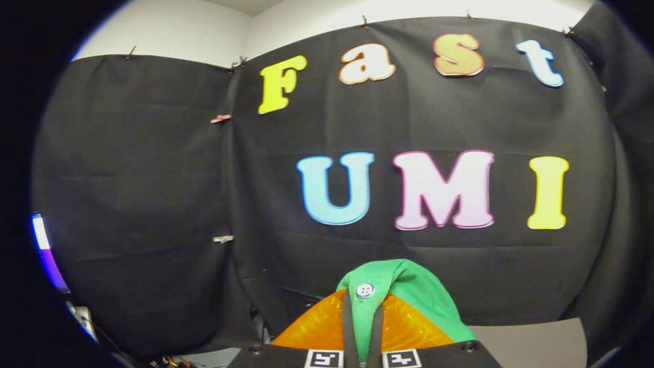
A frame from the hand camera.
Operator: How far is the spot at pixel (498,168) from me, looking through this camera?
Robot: 24.2 in.
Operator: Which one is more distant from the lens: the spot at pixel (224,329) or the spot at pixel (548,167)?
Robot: The spot at pixel (224,329).
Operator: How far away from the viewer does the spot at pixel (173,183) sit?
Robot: 35.8 in.
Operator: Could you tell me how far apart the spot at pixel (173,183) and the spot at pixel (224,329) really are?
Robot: 37.1 in.
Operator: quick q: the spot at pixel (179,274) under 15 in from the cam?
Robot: No.
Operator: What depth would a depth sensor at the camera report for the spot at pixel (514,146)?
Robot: 22.9 in.
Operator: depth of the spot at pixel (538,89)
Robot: 19.9 in.
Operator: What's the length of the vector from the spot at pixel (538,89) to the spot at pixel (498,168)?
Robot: 16.8 in.
